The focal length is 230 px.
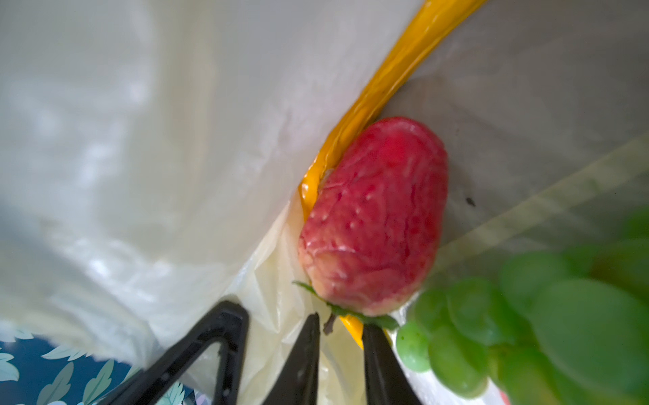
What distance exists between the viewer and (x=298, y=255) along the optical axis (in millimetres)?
89

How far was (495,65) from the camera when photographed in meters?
0.077

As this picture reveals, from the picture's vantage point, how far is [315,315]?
3.57 inches

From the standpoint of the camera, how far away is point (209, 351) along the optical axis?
104mm

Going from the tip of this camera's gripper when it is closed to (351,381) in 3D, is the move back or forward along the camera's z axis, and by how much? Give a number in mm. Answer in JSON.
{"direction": "forward", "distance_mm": 20}

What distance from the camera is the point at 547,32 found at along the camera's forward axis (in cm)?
6.8

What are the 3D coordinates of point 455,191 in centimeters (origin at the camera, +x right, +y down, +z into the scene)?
(4.8, -0.2, 9.1)

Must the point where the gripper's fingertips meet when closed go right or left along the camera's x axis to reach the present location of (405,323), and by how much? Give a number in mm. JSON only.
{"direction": "right", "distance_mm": 31}

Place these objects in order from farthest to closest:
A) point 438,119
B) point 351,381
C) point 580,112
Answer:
point 351,381
point 438,119
point 580,112

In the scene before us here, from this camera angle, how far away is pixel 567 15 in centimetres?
6.5

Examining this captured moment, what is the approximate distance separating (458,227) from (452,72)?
55 millimetres

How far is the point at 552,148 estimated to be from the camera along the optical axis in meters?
0.072

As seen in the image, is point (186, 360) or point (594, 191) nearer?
point (594, 191)

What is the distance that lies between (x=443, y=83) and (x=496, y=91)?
0.058 ft

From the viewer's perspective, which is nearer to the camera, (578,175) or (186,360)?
(578,175)

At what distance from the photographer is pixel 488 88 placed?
0.259 feet

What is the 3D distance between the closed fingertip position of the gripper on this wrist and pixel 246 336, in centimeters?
4.5

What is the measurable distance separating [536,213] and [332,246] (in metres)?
0.070

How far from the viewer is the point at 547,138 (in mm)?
72

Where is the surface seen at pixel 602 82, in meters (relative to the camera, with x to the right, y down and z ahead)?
(0.075, -0.030, 0.064)

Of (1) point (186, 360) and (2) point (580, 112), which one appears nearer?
(2) point (580, 112)

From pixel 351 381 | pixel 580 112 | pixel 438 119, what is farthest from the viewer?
pixel 351 381

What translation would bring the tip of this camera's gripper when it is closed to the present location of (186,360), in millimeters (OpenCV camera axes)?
(-64, 15, 2)

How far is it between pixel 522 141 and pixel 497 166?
10 mm

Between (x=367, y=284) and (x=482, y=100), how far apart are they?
72 millimetres

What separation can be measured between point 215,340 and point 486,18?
6.26 inches

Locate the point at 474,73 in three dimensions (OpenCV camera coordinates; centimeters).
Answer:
(5.0, -4.1, 8.0)
